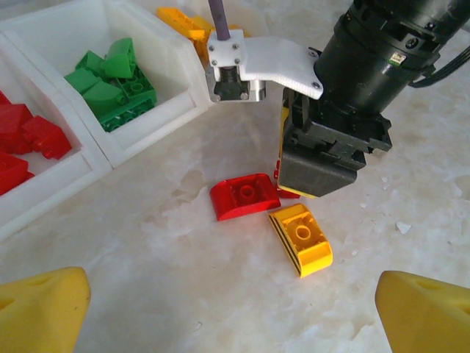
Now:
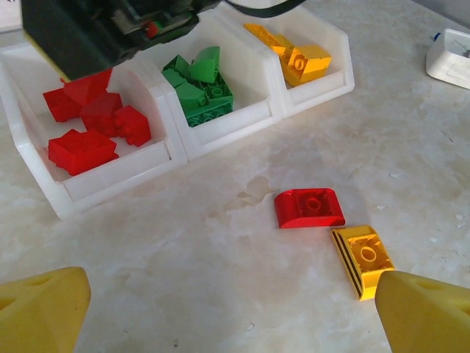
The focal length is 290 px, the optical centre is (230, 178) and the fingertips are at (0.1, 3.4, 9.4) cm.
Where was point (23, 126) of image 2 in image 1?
out of view
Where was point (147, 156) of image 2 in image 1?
[64, 171]
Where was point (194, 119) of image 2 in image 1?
[115, 120]
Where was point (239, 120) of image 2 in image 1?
[162, 115]
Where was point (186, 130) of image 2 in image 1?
[103, 136]
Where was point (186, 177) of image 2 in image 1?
[116, 184]
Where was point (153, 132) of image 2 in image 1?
[70, 141]
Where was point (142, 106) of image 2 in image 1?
[52, 115]
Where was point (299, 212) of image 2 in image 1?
[234, 202]
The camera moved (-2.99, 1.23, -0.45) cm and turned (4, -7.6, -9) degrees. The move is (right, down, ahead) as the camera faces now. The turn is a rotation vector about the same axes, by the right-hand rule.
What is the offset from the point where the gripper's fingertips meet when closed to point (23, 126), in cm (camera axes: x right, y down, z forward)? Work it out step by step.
Match in image 1: out of view, so can't triangulate
Estimated depth ≈ 22.3 cm
Right of the camera ≈ -16.2 cm
Down from the camera ≈ -4.1 cm
From the fingertips = (right, down, depth) − fingertips = (-16.2, -4.1, 22.3) − (0.1, 3.4, 9.4) = (-16.3, -7.5, 12.9) cm
Between the fingers? no
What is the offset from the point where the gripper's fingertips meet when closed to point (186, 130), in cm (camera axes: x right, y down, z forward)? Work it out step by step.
Match in image 1: (103, 136)
Lens distortion: small
With the camera's turn undone = (103, 136) rotated by (-4, 7.6, 9) degrees = (153, 143)
Shift in x = 153 − 186 = -33 px
Pixels from centre = 153 − 230 = -77 px
Depth = (focal length × move right − pixels from centre × move ahead) / shift = (290 × (-2.99) − (-77) × (-0.45)) / (-33) = (-867.1 − 34.65) / (-33) = -901.75 / (-33) = 27.3 cm
Right of the camera = (x − centre x) × depth / focal length = (186 − 230) × 27.3 / 290 = -4.1 cm
Down from the camera = (y − centre y) × depth / focal length = (130 − 178) × 27.3 / 290 = -4.5 cm
From the fingertips = (right, down, depth) − fingertips = (-4.1, -4.5, 27.3) − (0.1, 3.4, 9.4) = (-4.2, -7.9, 17.9) cm
Between the fingers? no
